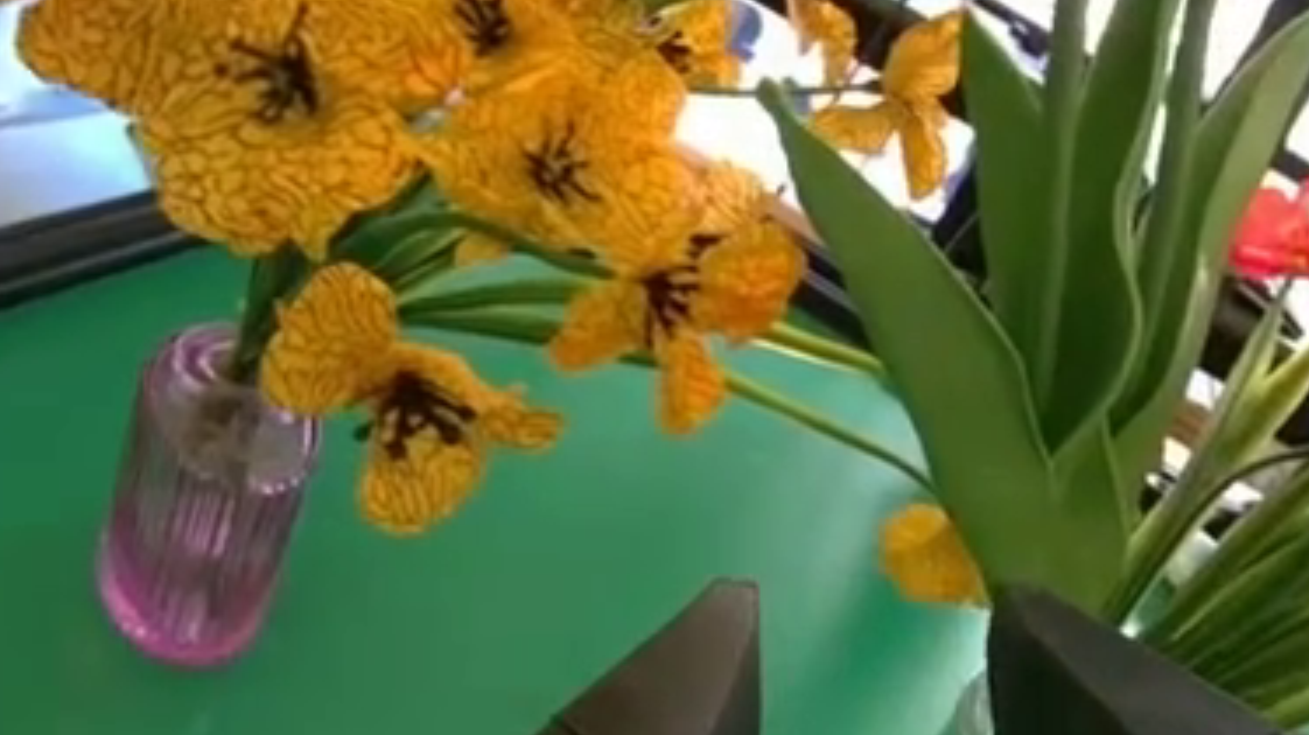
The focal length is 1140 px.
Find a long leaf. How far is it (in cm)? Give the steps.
Location: (936, 337)
Edges: (878, 347), (979, 299)
Apparent size = sqrt((979 - 878)**2 + (347 - 299)**2) = 112 px
Real size ~ 1.4 cm
Distance from the camera = focal length * real size / apparent size = 1140 * 1.4 / 112 = 14.2 cm
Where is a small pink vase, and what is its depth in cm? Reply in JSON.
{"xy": [222, 456], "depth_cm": 28.2}
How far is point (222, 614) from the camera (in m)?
0.31
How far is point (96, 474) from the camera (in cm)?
35.2
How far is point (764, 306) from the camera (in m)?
0.15
